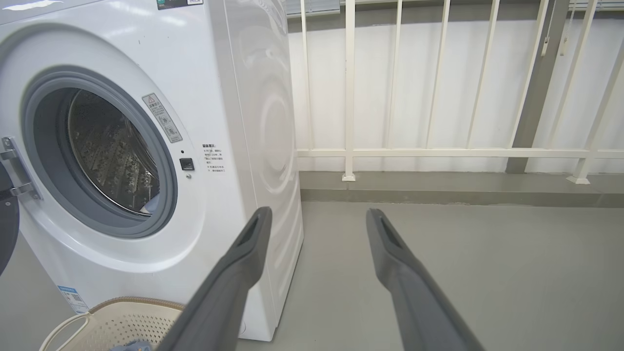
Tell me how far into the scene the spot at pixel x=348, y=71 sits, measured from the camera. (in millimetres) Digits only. 966
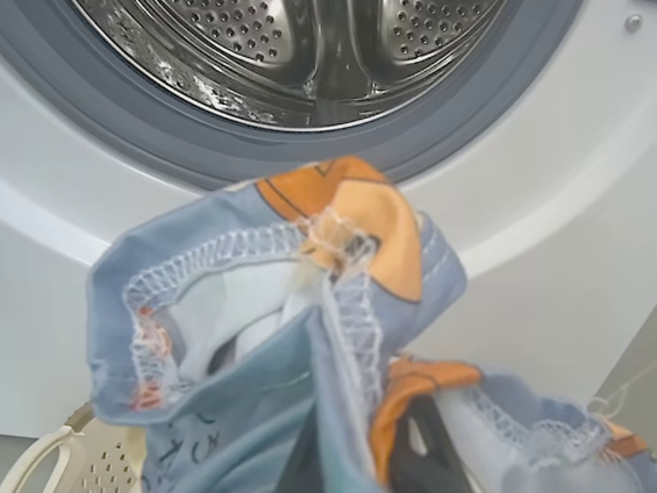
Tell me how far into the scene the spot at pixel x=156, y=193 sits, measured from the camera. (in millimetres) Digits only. 373
